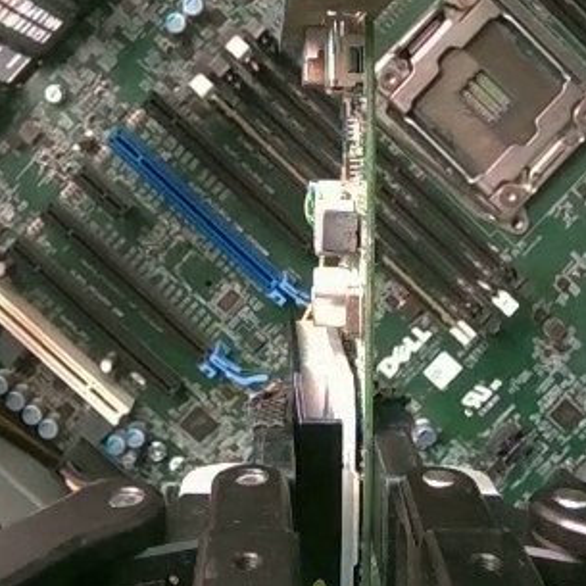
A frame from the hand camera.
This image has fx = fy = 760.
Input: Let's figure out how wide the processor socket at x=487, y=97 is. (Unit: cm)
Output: 8.3 cm
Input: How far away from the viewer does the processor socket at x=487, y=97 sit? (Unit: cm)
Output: 31.1 cm
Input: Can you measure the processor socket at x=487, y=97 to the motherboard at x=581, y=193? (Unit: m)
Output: 0.058 m
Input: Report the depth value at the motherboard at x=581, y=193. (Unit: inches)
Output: 12.5 in
